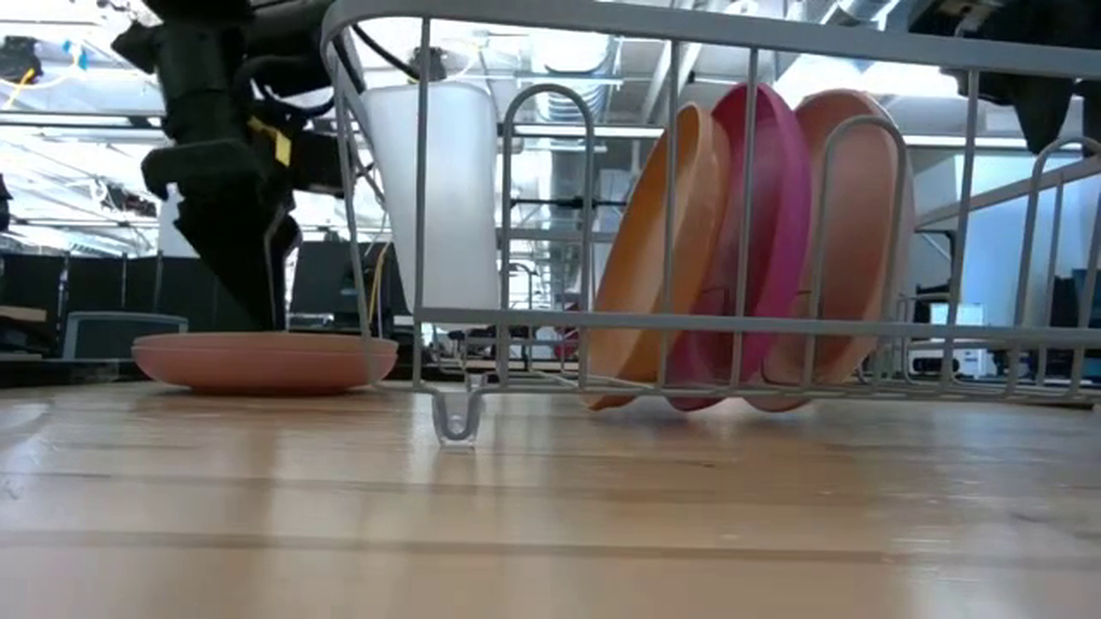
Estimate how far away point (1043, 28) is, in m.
0.321
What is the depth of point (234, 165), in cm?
30.3
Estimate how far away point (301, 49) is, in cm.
37.4
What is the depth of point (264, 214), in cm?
35.1
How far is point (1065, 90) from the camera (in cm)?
30.9
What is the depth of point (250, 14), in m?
0.375
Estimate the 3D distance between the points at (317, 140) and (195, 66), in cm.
8.5
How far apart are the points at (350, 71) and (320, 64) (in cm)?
1.9
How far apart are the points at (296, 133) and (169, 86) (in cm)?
8.2
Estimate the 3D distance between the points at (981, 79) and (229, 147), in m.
0.496
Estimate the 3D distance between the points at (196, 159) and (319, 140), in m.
0.098
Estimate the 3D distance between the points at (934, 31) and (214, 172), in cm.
44.0
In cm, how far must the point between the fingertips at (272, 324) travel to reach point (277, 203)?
8.6
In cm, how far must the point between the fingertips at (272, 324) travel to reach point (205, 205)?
8.9
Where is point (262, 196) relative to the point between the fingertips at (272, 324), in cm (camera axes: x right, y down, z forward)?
1.3, -7.9, -4.0
